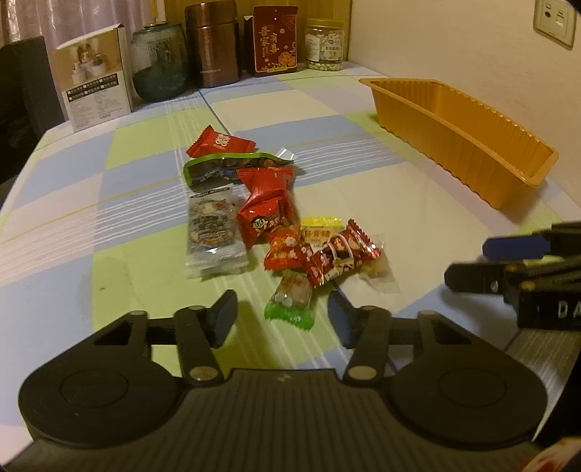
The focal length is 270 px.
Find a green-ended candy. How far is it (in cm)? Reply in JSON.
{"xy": [290, 301], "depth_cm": 16.2}
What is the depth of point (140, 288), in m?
0.18
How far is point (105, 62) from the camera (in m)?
0.34
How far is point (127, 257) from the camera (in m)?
0.20
